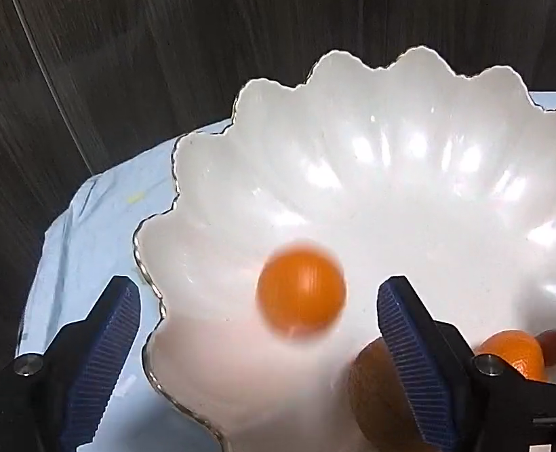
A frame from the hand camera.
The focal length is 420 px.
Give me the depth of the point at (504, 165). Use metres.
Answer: Looks like 0.253 metres.
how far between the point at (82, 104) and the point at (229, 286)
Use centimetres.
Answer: Somewhere around 23.4 centimetres.
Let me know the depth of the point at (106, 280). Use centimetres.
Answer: It's 24.4 centimetres away.
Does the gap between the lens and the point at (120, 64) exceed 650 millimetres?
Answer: no
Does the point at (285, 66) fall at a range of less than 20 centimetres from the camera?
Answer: no
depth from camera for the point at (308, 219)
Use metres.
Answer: The point at (308, 219) sits about 0.257 metres away.
